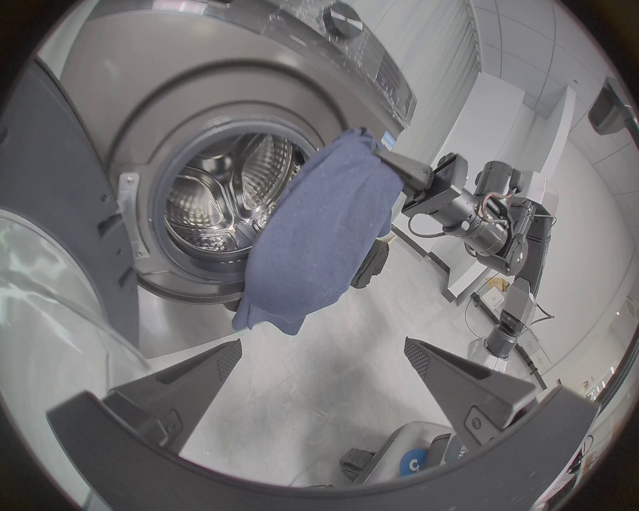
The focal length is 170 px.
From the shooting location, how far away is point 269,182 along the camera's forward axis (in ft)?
1.908

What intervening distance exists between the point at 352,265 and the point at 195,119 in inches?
9.76

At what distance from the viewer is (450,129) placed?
155.0cm

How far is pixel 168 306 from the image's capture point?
0.890 ft

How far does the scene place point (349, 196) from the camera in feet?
0.551

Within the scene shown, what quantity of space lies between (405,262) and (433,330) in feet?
2.861

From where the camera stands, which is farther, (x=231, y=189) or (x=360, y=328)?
(x=360, y=328)

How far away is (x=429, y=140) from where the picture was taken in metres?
1.445

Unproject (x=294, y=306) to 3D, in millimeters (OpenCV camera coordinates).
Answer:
(-30, 62, 203)

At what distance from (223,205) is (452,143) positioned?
2696 millimetres

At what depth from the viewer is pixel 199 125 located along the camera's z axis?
143 mm

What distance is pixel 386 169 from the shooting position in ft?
0.569

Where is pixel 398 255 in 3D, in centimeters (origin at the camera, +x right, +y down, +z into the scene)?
(90.0, 0.3, 184.4)

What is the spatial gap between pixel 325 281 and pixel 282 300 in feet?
0.184

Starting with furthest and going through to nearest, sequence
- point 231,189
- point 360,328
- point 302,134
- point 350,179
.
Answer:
point 360,328 > point 231,189 > point 302,134 > point 350,179

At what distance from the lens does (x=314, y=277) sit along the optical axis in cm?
18.8

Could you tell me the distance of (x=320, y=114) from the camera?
8.76 inches

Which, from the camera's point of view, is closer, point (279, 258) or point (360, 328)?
point (279, 258)

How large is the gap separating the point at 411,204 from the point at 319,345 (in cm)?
63.3

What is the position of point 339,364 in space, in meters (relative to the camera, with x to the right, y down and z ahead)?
(0.081, 0.437, 0.614)

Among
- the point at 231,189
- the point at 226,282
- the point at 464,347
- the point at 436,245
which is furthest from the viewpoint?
the point at 436,245

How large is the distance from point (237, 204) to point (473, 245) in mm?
638

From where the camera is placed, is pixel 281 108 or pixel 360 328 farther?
pixel 360 328
